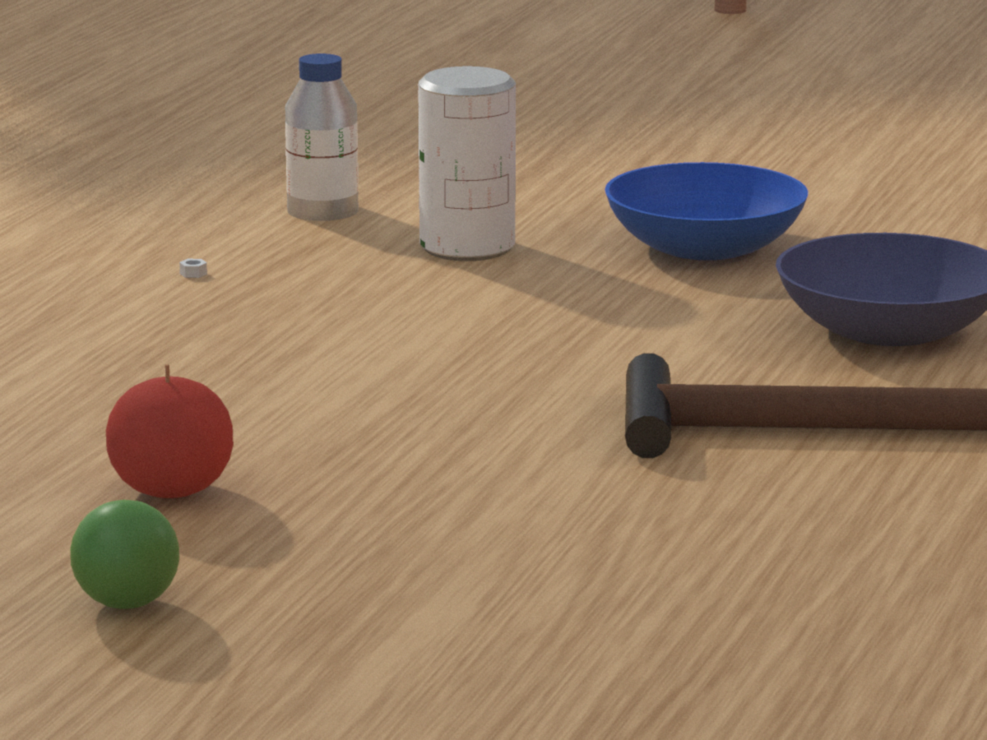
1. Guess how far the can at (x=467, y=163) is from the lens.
~2.3 m
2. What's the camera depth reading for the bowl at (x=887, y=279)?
~2.3 m
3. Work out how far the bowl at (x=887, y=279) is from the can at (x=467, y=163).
~0.3 m
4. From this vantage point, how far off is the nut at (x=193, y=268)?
~2.3 m
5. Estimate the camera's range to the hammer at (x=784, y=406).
~2.0 m
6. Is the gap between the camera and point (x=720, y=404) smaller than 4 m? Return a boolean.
true
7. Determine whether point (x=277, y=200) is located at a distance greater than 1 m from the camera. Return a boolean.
true
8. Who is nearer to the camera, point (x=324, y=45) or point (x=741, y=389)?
point (x=741, y=389)
